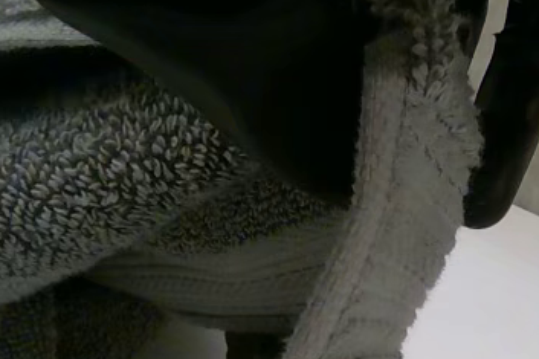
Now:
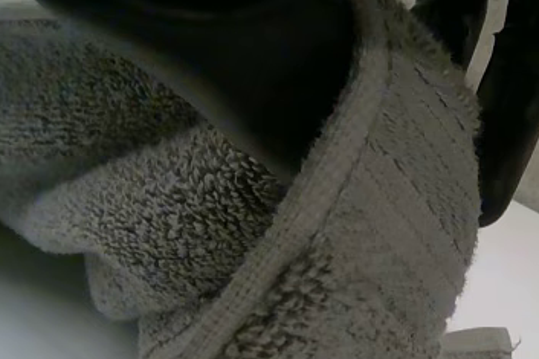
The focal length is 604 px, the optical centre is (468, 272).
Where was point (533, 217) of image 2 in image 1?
out of view
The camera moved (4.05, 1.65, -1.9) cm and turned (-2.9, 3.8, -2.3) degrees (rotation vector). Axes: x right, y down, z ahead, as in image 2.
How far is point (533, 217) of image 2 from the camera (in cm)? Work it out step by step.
Match in image 1: out of view, so can't triangulate
Estimated depth ≈ 70.3 cm
